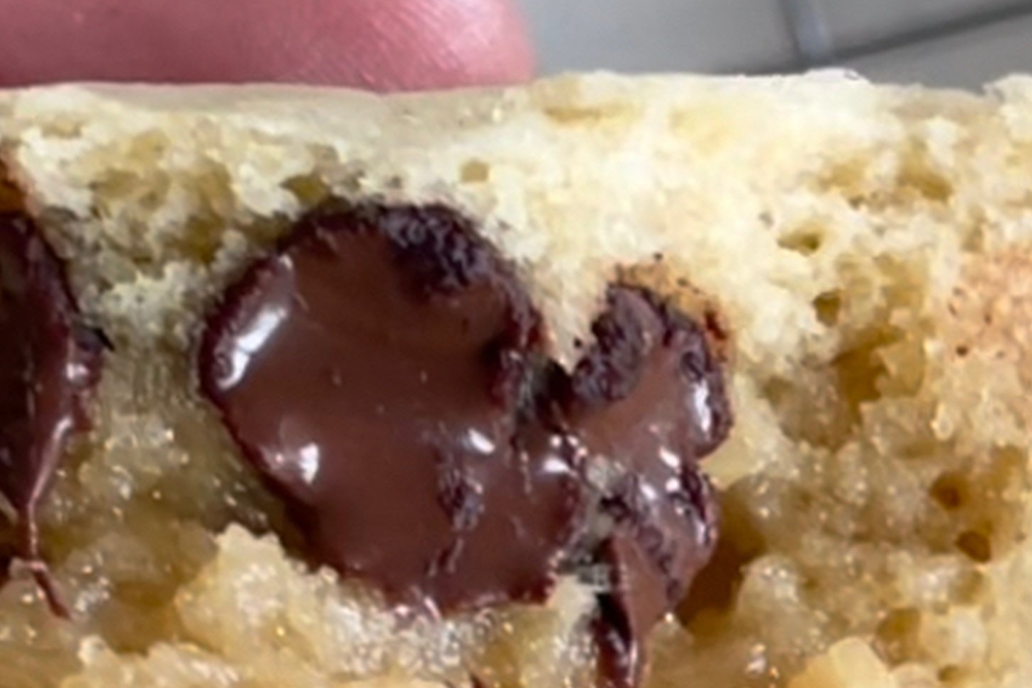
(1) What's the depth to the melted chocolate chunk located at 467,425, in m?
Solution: 0.182
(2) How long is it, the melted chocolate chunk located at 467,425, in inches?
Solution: 0.9
